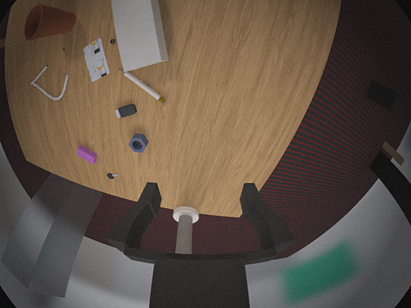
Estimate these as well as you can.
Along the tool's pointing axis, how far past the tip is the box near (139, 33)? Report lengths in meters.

Still 0.159 meters.

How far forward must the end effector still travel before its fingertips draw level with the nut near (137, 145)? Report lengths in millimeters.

203 millimeters along the approach axis.

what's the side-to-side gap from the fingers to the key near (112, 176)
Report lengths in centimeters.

Something like 27.8 centimeters to the left.

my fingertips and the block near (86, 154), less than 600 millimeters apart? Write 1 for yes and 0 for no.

1

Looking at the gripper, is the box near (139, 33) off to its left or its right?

left

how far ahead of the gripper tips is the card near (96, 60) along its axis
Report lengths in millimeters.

210 millimeters ahead.

